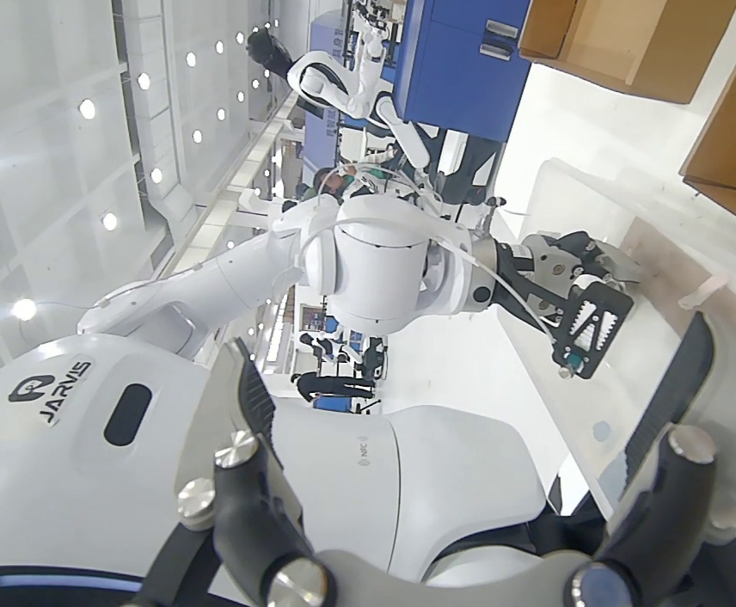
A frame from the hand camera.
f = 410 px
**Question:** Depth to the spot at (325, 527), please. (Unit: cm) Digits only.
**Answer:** 42.2

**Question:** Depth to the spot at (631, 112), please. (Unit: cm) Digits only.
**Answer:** 39.9

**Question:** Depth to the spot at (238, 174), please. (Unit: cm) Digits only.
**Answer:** 636.7

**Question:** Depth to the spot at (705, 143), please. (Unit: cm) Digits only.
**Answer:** 23.8

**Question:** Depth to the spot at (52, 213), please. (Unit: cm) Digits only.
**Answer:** 417.9

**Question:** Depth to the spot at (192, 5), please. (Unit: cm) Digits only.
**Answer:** 538.5

